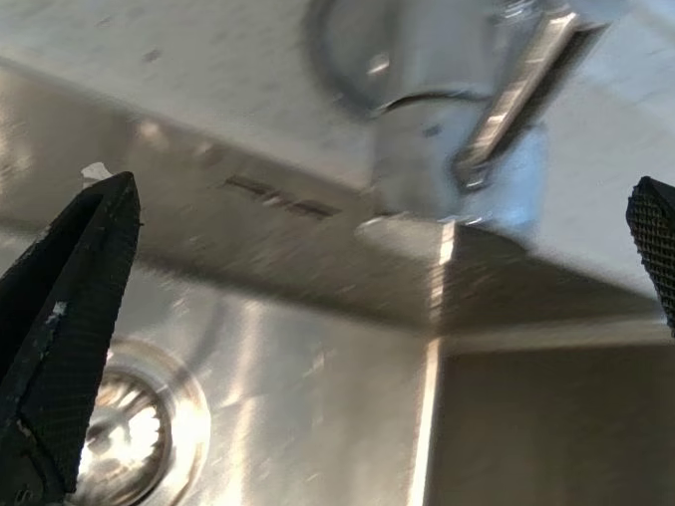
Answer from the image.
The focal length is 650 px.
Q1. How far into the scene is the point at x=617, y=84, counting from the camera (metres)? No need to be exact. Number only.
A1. 0.31

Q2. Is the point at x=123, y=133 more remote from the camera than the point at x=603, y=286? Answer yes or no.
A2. no

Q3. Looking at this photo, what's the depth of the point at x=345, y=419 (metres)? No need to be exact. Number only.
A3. 0.48

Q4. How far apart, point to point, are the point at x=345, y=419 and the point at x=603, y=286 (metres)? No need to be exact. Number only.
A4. 0.22

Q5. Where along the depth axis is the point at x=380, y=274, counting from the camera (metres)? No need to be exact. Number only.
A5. 0.36

